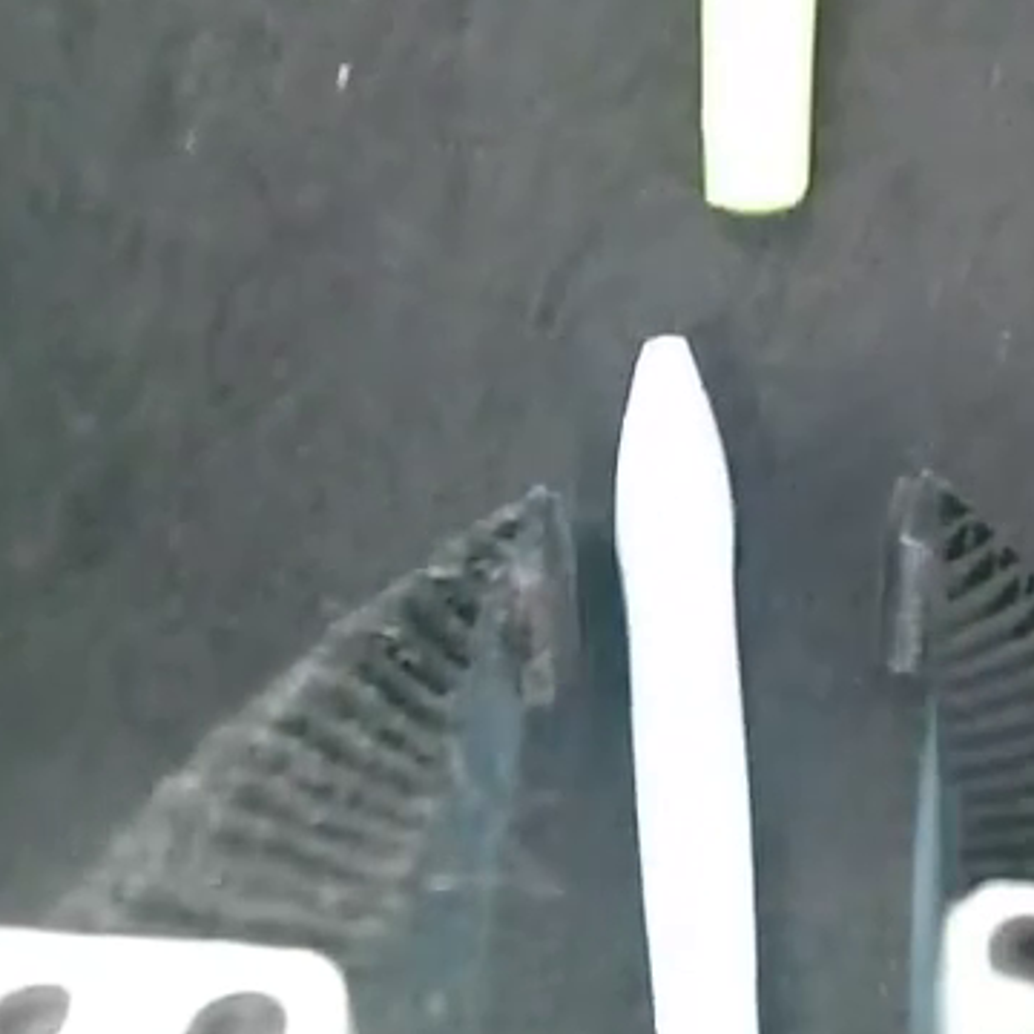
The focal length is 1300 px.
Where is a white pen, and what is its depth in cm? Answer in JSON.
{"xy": [679, 699], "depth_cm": 12.5}
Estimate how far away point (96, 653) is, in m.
0.13
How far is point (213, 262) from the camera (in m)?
0.13
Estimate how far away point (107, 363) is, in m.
0.13
